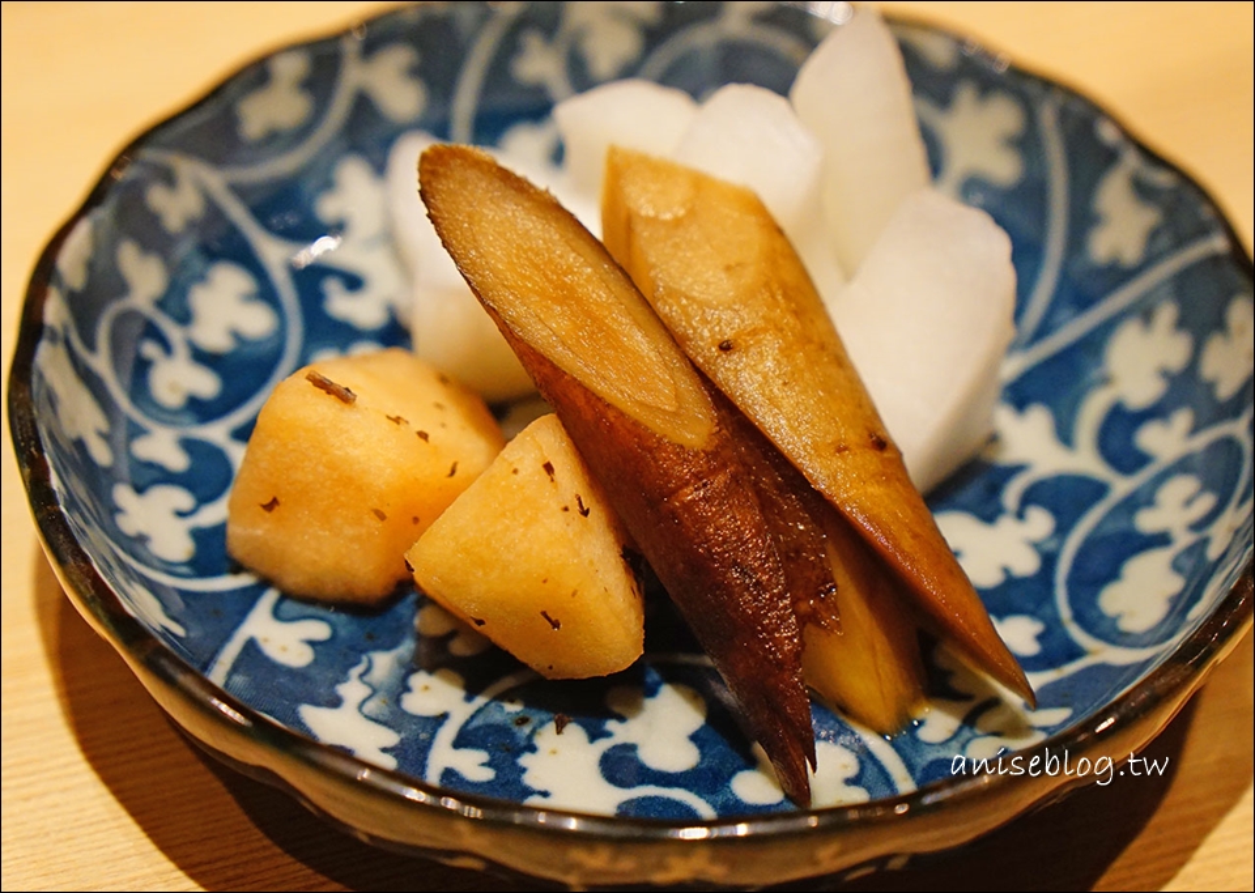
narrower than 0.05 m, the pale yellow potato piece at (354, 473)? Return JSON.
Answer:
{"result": true}
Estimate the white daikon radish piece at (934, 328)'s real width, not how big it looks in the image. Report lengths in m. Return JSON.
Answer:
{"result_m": 0.018}
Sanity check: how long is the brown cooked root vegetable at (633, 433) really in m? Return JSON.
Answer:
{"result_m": 0.066}
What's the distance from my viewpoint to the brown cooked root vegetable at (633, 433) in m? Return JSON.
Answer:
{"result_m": 0.155}
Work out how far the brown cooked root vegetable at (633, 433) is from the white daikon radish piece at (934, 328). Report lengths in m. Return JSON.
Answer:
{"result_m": 0.044}
